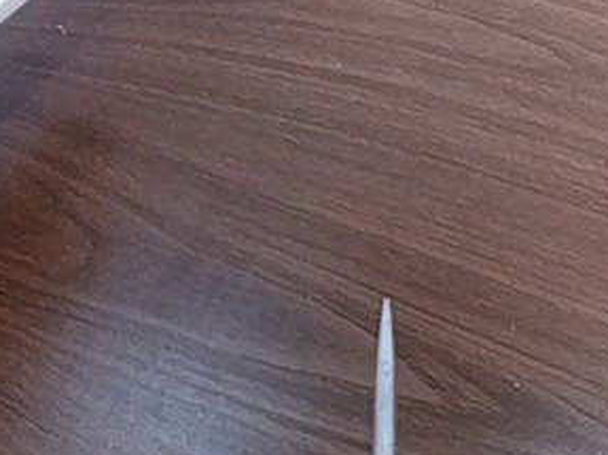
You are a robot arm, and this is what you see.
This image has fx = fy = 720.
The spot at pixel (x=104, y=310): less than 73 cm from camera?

yes

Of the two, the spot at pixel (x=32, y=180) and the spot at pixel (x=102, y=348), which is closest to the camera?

the spot at pixel (x=102, y=348)

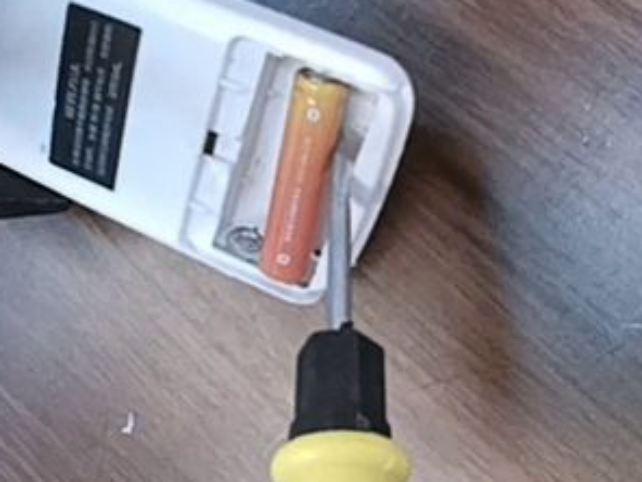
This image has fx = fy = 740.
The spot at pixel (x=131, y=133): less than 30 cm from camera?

yes

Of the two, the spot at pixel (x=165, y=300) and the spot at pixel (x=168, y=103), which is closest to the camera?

the spot at pixel (x=168, y=103)

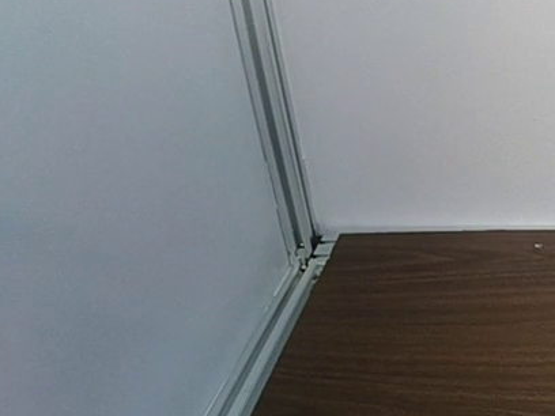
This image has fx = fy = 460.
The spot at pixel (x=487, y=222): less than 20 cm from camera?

no

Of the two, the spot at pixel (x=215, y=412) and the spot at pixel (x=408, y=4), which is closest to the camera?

the spot at pixel (x=215, y=412)

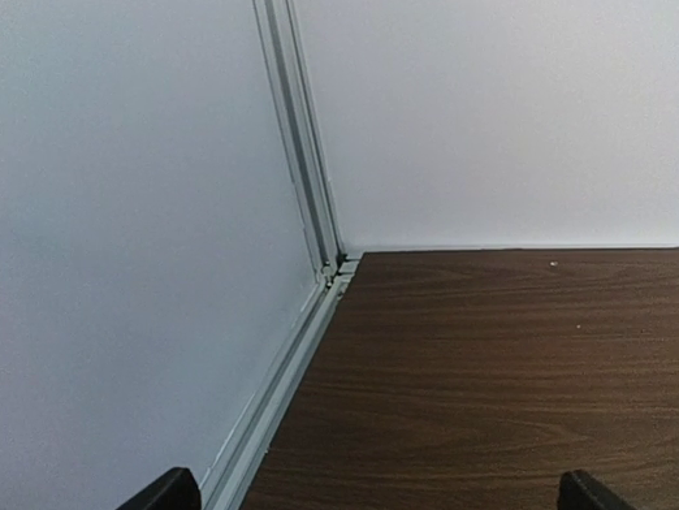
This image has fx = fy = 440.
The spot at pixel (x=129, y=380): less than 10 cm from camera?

no

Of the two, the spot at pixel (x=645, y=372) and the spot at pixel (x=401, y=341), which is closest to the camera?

the spot at pixel (x=645, y=372)

